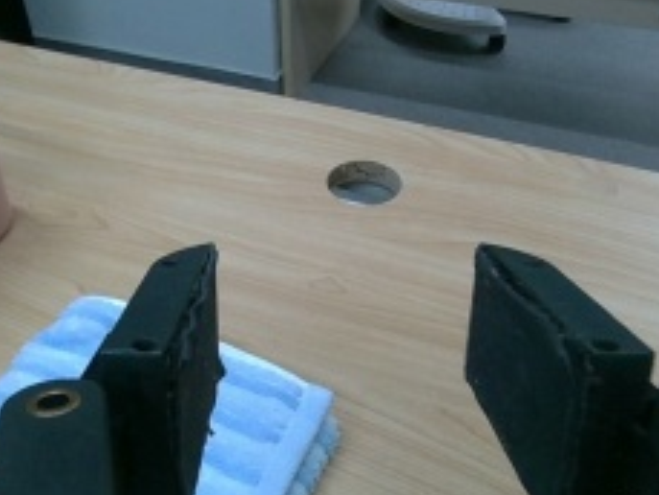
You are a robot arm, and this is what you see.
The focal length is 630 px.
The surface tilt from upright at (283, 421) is 83 deg.
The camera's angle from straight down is 47 deg.
